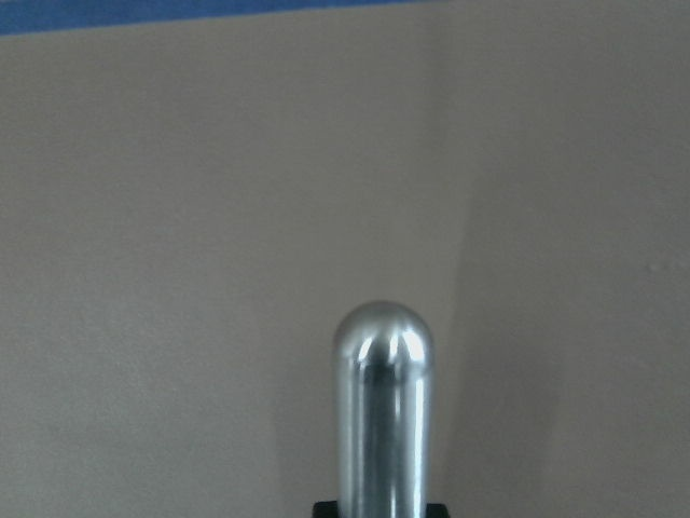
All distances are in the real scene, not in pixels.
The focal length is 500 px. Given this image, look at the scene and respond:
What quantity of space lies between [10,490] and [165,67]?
0.652 feet

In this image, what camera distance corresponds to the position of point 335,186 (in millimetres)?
154

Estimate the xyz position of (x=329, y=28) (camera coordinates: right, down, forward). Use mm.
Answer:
(-5, -65, 139)

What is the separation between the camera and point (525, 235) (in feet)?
0.492

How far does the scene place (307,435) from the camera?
185mm

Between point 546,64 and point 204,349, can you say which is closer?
point 546,64

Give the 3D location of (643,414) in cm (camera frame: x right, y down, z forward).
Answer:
(9.7, 5.0, 16.3)

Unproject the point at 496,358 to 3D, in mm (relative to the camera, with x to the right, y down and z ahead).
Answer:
(50, 32, 165)

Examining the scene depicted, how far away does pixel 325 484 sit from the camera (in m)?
0.190

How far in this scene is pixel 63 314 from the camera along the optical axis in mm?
185

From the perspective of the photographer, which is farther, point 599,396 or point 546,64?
point 599,396

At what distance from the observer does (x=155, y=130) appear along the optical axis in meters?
0.156

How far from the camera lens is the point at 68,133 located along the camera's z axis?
0.161 metres

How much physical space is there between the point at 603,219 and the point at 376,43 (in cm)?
8.2

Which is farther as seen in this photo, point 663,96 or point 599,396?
point 599,396

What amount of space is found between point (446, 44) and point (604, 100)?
0.148 ft

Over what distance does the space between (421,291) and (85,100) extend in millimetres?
121

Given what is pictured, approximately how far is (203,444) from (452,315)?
0.356 feet

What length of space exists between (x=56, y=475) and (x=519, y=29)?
0.241m

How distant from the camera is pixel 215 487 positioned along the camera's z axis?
7.86 inches

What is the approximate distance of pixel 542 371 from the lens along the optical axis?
0.164 meters
